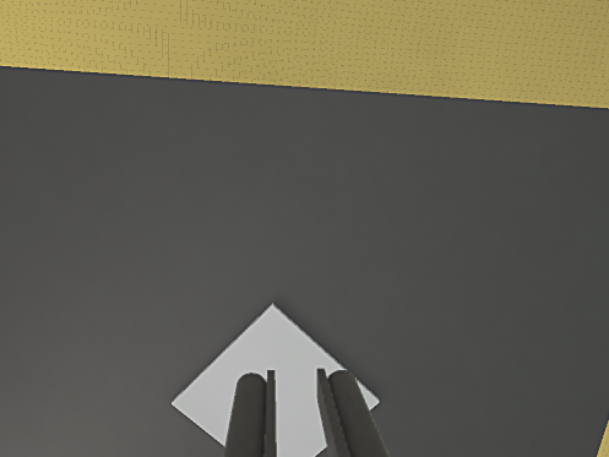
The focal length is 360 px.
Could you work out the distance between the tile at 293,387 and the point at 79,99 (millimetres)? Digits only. 238
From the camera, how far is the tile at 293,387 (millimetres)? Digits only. 259
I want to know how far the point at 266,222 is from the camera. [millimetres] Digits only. 239
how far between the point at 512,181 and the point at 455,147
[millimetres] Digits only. 44
